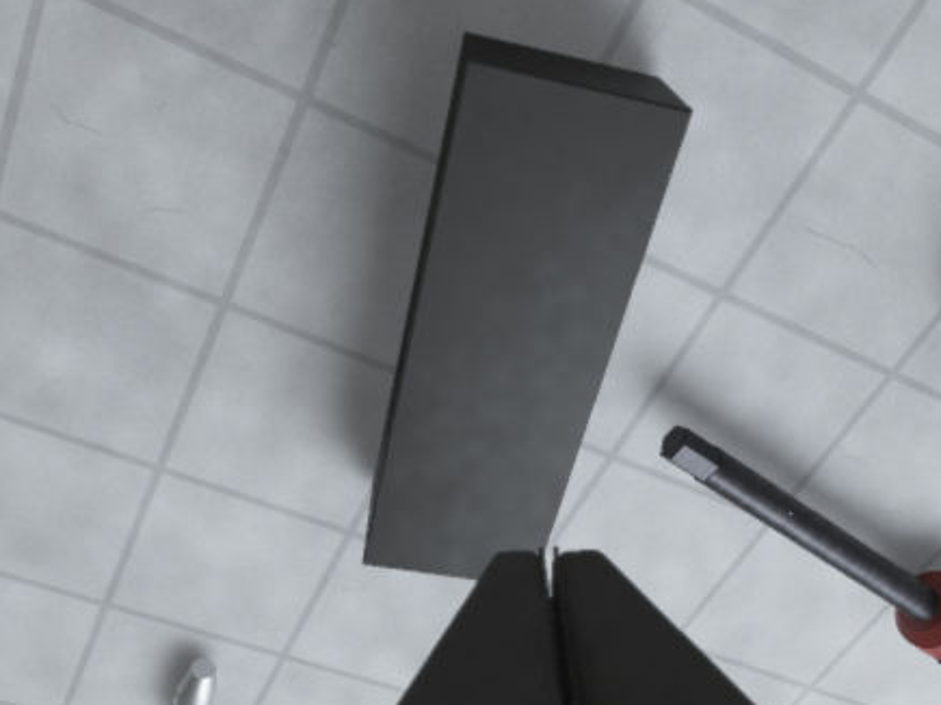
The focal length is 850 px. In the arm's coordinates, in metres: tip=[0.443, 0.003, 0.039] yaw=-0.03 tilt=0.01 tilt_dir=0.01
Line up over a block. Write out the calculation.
Block: pixel (515, 299)
Spot straight below the gripper: (519, 383)
Gap right in the image ≈ 0.000 m
Gap up in the image ≈ 0.016 m
Image right, in the arm's axes = (cos(yaw), sin(yaw)) = (cos(-0.03), sin(-0.03)) = (1.000, -0.030)
Image up, in the arm's axes = (-sin(yaw), cos(yaw)) = (0.030, 1.000)
Move = gap right × image right + gap up × image up = 0.000 × (1.000, -0.030) + 0.016 × (0.030, 1.000) = (0.000, 0.016) m
Goal = tip + move = (0.443, 0.003) + (0.000, 0.016) = (0.443, 0.019) m
Length of the move = √(0.000² + 0.016²) = 0.016 m
Lined up to begin with (within 0.02 m)? 0.016 < 0.02, so yes
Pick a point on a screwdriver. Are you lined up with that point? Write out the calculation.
Screwdriver: pixel (922, 604)
Spot straight below the gripper: (519, 383)
Gap right in the image ≈ 0.097 m
Gap up in the image ≈ -0.069 m
Image right, in the arm's axes = (cos(yaw), sin(yaw)) = (cos(-0.03), sin(-0.03)) = (1.000, -0.030)
Image up, in the arm's axes = (-sin(yaw), cos(yaw)) = (0.030, 1.000)
Move = gap right × image right + gap up × image up = 0.097 × (1.000, -0.030) + (-0.069) × (0.030, 1.000) = (0.095, -0.072) m
Goal = tip + move = (0.443, 0.003) + (0.095, -0.072) = (0.538, -0.069) m
Length of the move = √(0.095² + (-0.072)²) = 0.119 m
Lined up (within 0.02 m)? 0.119 ≥ 0.02, so no
